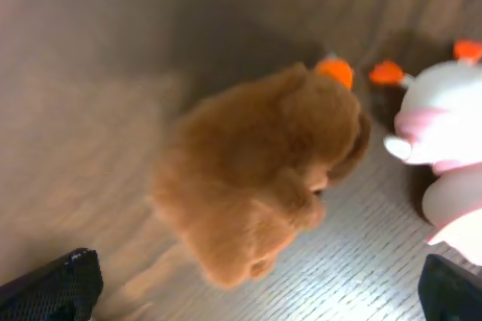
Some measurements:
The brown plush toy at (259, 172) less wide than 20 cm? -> Yes.
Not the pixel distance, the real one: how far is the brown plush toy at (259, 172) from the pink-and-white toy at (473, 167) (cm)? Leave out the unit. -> 10.9
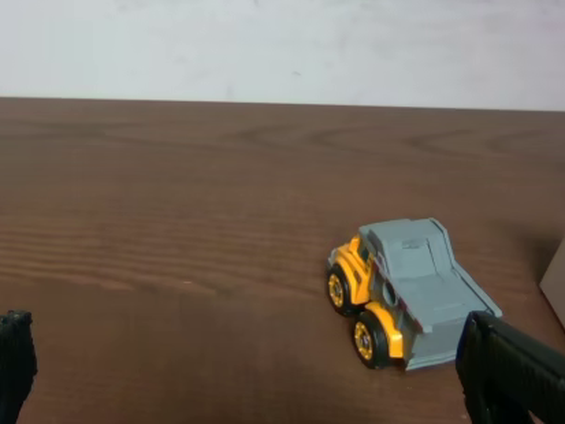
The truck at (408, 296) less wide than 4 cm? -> No.
